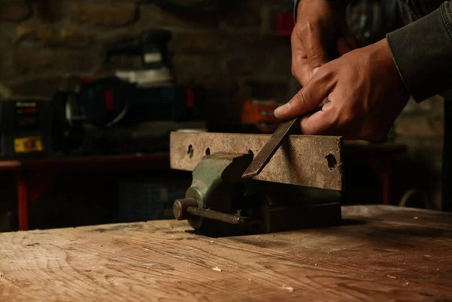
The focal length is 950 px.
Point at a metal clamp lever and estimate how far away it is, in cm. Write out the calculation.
Position in the image: (195, 211)
Edge pixels: (172, 207), (253, 221)
Span in the image = sqrt((253 - 172)^2 + (221 - 207)^2) = 82 px
Physical span ≈ 12.0 cm
Distance = focal length * physical span / span in the image = 950 * 12.0 / 82 = 139.0 cm
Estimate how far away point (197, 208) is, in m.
1.391
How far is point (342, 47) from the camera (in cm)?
160.5
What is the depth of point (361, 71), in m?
1.311
